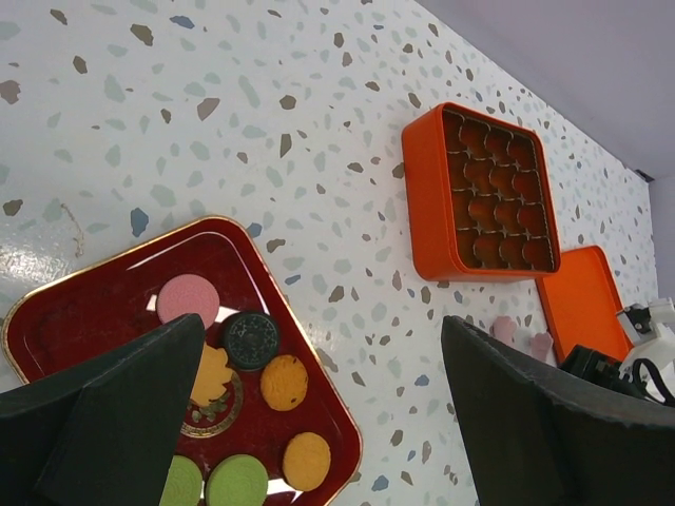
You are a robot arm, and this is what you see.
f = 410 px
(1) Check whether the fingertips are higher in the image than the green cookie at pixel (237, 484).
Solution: yes
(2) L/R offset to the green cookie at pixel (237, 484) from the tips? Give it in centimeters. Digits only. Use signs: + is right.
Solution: -6.8
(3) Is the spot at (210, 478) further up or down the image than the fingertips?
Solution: down
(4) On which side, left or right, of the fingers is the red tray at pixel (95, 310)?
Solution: left
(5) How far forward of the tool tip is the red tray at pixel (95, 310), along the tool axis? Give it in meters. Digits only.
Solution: 0.076
